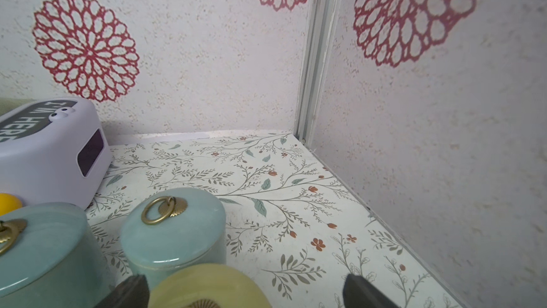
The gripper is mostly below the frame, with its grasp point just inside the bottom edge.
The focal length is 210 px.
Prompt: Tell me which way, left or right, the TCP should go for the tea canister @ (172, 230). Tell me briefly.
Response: That's left.

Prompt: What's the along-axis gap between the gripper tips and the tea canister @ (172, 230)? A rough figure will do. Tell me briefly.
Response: The tea canister @ (172, 230): 5 centimeters.

